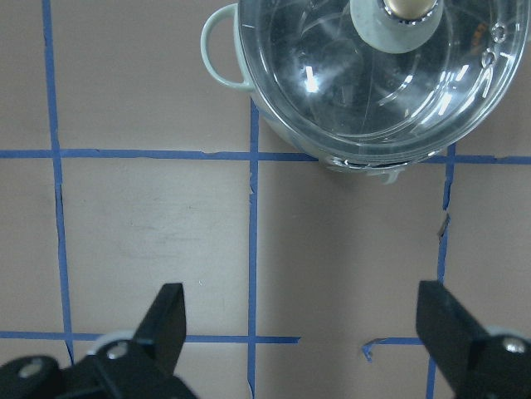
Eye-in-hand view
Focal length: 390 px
To face the pot @ (373, 92) head-on, the hand should translate 0.087 m right and 0.095 m up.
The approach depth from the fingertips to the pot @ (373, 92) is about 0.269 m.
